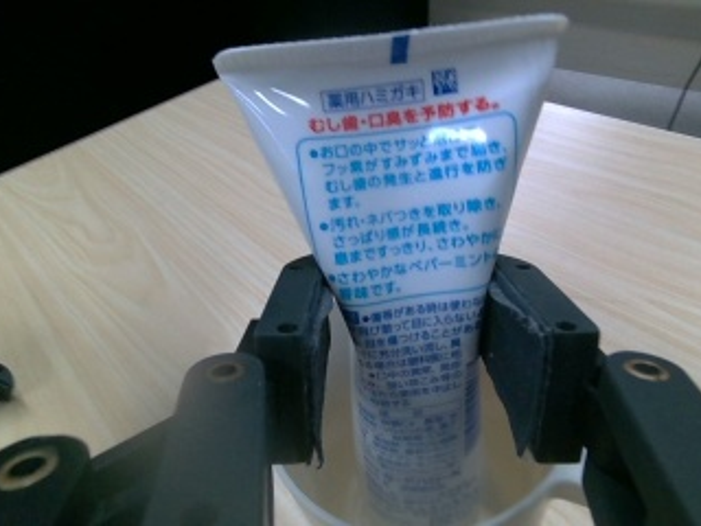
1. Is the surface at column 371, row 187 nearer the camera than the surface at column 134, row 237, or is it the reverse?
the surface at column 371, row 187
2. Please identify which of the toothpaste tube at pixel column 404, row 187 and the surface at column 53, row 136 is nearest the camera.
the toothpaste tube at pixel column 404, row 187
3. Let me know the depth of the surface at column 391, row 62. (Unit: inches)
around 2.9 in
